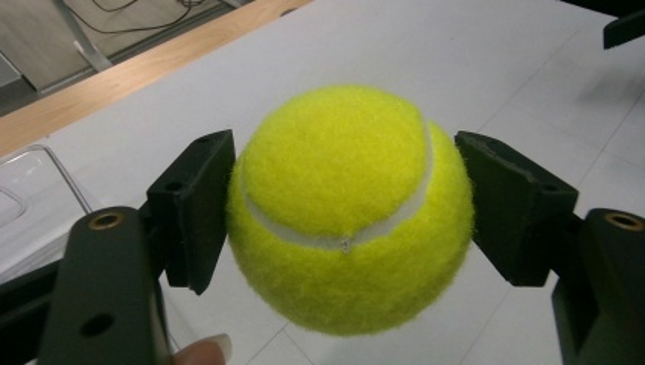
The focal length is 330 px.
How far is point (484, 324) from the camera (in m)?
0.21
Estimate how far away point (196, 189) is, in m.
0.08
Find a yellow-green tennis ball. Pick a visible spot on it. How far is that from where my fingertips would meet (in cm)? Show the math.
Where the fingertips would meet: pixel (337, 168), depth ≈ 10.8 cm
Yellow-green tennis ball: pixel (350, 206), depth ≈ 7.6 cm
Forward = object depth - fingertip depth = 7.6 - 10.8 = -3.2 cm
Right of the fingertips ≈ 0.2 cm
Down from the fingertips ≈ 1.0 cm
Distance = √(forward² + right² + down²) = √((-3.2)² + 0.2² + 1.0²) = 3.4 cm
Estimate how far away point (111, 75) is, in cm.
41.2
